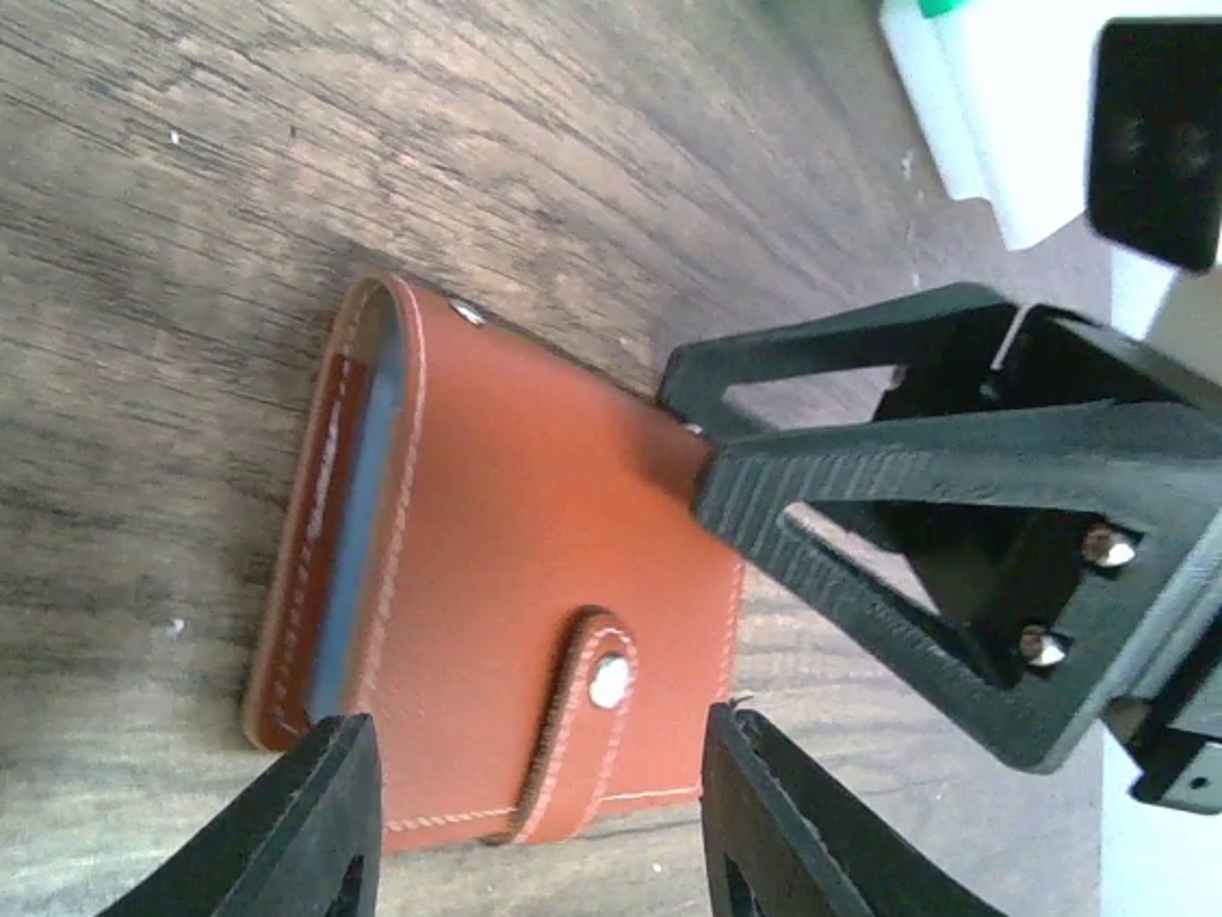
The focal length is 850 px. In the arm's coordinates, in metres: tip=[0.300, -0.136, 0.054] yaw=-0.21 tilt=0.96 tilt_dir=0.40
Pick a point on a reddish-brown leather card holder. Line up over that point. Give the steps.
Reddish-brown leather card holder: pixel (544, 629)
Going straight down, the gripper lands at: (399, 726)
Gap right in the picture: about 0.028 m
Gap up in the picture: about 0.009 m
Picture right, in the arm's axes = (cos(yaw), sin(yaw)) = (cos(-0.21), sin(-0.21)) = (0.978, -0.208)
Picture up, in the arm's axes = (-sin(yaw), cos(yaw)) = (0.208, 0.978)
Move = gap right * picture right + gap up * picture up = 0.028 * (0.978, -0.208) + 0.009 * (0.208, 0.978) = (0.029, 0.003) m
Target = tip + move = (0.300, -0.136) + (0.029, 0.003) = (0.329, -0.133) m
Distance to move = sqrt(0.029^2 + 0.003^2) = 0.029 m
Already lined up (within 0.02 m)? 0.029 >= 0.02, so no
